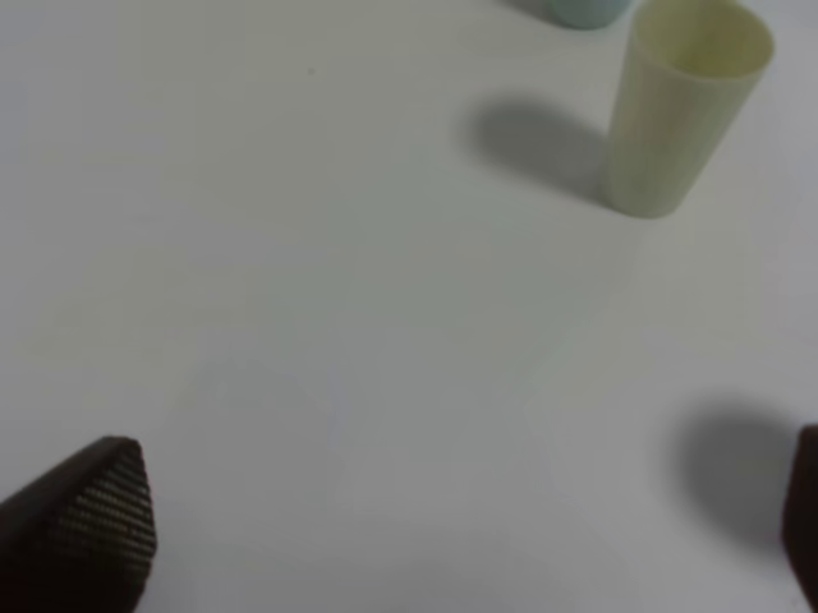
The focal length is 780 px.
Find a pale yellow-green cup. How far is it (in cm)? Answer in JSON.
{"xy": [699, 54], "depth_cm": 36.1}
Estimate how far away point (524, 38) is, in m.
0.506
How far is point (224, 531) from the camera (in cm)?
28.7
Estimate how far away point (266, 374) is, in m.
0.332
